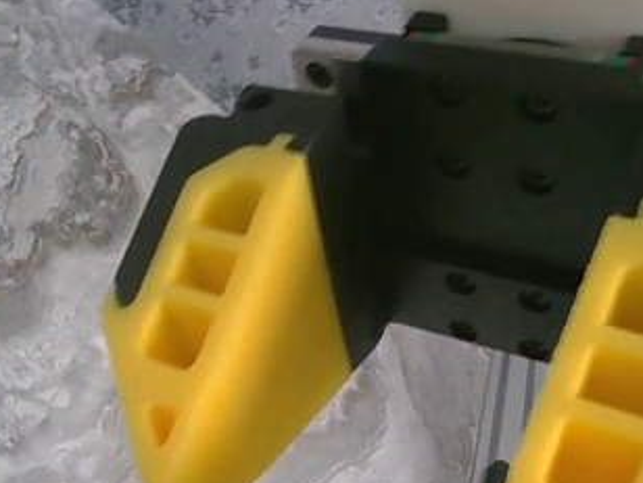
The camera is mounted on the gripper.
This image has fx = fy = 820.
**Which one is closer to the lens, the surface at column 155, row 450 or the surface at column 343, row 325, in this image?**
The surface at column 155, row 450

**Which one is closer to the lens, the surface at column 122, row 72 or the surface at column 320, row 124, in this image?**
The surface at column 320, row 124

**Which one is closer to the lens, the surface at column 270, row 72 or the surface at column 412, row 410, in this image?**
The surface at column 412, row 410

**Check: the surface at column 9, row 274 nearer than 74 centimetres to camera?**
Yes

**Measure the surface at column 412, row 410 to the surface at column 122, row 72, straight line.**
31.9 centimetres

